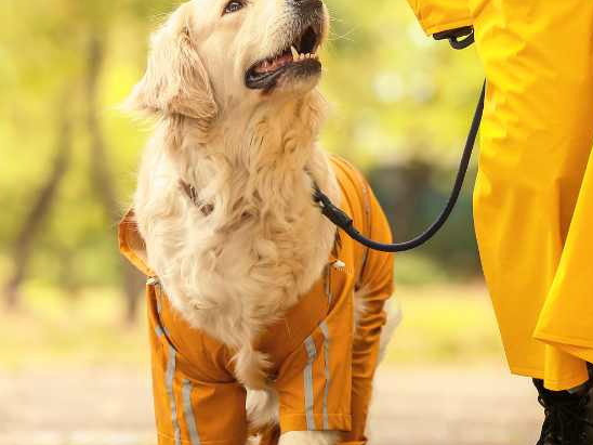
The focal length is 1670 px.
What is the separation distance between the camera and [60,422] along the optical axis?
404 inches

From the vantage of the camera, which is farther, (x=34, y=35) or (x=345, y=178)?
(x=34, y=35)

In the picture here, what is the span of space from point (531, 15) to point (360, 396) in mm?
1334

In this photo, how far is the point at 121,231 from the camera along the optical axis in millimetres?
4735

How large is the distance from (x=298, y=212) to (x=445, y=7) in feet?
2.16

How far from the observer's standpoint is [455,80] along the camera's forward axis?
2844 cm

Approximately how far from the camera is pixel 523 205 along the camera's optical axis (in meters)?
3.94

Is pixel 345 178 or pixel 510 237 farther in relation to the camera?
pixel 345 178

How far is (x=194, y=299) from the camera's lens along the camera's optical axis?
4348mm

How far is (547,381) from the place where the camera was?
3895 millimetres

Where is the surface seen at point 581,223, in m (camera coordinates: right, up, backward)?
(0.62, 0.00, -3.72)

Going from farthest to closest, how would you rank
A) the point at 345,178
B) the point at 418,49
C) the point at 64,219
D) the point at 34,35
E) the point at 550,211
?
the point at 64,219
the point at 418,49
the point at 34,35
the point at 345,178
the point at 550,211

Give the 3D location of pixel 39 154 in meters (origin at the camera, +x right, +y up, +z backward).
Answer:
(-4.88, 1.30, -31.50)

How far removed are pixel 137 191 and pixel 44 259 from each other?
152ft

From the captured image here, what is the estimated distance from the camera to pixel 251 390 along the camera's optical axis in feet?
14.7

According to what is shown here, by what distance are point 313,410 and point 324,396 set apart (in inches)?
2.0

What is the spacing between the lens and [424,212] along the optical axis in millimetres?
46383

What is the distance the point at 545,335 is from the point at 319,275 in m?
0.83

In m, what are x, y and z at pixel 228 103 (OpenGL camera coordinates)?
(-0.18, 0.32, -4.56)

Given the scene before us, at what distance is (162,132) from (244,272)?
0.49 m

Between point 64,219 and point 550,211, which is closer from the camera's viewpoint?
point 550,211

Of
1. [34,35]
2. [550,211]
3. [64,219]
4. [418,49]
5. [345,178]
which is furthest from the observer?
[64,219]

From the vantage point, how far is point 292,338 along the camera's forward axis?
433 centimetres
